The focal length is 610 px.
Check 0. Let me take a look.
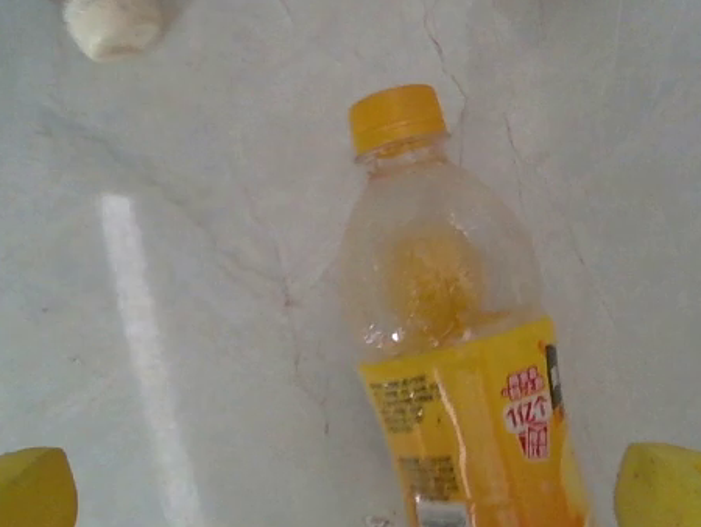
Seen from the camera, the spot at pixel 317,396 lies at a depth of 23 cm.
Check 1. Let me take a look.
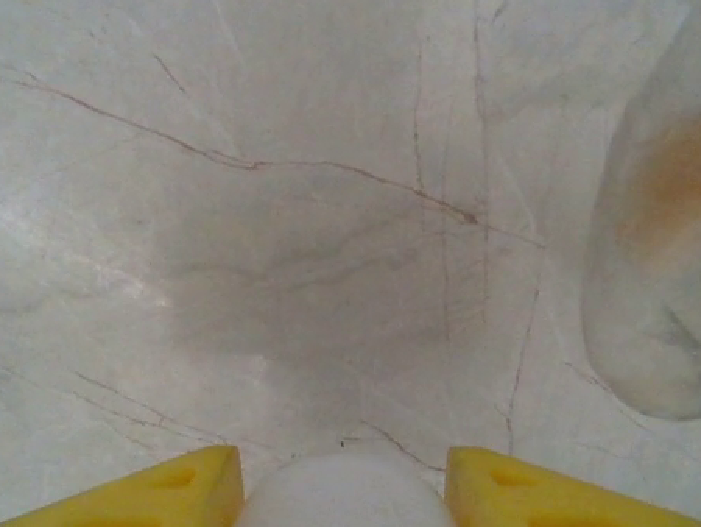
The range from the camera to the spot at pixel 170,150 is 9 cm.
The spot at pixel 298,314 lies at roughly 11 cm from the camera.
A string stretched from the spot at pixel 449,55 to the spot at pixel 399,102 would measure 1 cm.
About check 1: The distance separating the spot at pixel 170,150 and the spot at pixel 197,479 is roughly 5 cm.
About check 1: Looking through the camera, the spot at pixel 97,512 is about 7 cm away.
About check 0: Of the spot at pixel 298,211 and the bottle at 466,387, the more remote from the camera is the spot at pixel 298,211.
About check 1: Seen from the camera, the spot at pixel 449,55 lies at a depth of 9 cm.
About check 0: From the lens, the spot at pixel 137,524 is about 24 cm away.
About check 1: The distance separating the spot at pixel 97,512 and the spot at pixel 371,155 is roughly 6 cm.
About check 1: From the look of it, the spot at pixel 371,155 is 10 cm from the camera.
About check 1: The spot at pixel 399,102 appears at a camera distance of 9 cm.
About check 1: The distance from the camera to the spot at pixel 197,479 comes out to 8 cm.
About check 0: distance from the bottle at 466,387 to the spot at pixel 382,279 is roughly 4 cm
